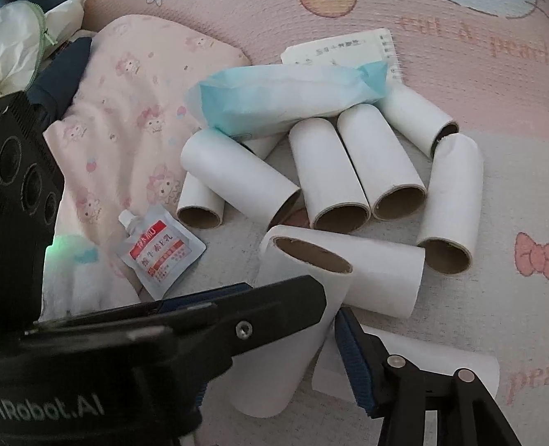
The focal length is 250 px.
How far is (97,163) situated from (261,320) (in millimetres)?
277

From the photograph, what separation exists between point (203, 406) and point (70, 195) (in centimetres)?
25.0

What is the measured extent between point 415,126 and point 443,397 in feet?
0.641

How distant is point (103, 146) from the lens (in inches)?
9.50

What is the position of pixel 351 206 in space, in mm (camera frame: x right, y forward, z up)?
(57, 183, 13)

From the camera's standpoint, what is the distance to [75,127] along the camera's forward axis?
9.11 inches

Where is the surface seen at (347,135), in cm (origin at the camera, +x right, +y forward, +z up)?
(6.0, 19.7, 7.4)

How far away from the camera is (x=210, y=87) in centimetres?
16.0

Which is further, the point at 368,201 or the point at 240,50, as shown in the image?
the point at 240,50

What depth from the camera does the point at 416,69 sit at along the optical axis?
0.705ft

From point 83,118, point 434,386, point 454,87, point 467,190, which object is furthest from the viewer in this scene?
point 83,118

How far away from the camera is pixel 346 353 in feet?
0.304

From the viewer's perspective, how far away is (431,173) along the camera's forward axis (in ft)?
0.531

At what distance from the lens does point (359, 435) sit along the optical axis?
0.109 meters

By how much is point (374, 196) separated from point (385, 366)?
0.115 metres

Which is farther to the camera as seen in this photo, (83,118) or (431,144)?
(83,118)

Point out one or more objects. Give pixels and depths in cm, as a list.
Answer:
- white cardboard tube (287, 347): 10.3 cm
- note sheet (341, 48): 23.2 cm
- red-and-white sachet (162, 256): 22.1 cm
- blue-white soft pack (275, 96): 17.6 cm

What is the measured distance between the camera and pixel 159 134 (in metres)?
0.272
